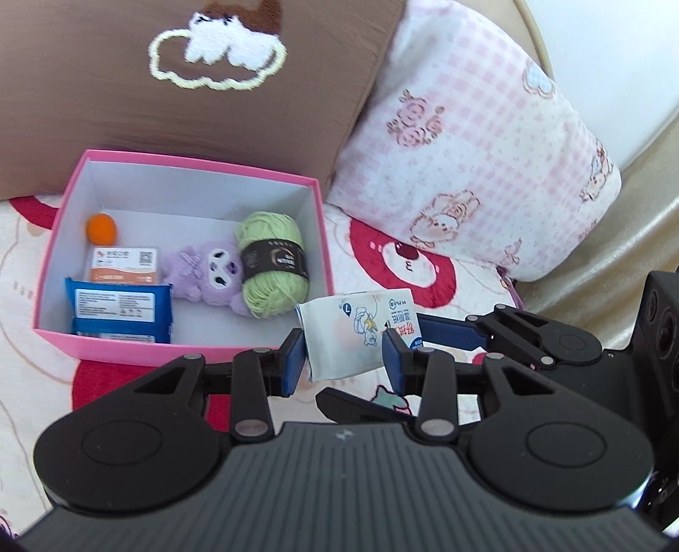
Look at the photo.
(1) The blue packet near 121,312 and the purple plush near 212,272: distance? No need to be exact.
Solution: The 3D distance between the blue packet near 121,312 and the purple plush near 212,272 comes to 11 centimeters.
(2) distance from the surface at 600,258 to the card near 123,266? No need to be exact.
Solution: The surface at 600,258 and the card near 123,266 are 103 centimeters apart.
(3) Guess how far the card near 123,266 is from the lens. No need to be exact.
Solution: The picture puts the card near 123,266 at a depth of 29 centimeters.
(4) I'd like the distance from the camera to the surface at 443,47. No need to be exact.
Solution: From the lens, the surface at 443,47 is about 31 centimeters away.
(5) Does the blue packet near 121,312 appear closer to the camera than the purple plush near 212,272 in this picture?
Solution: yep
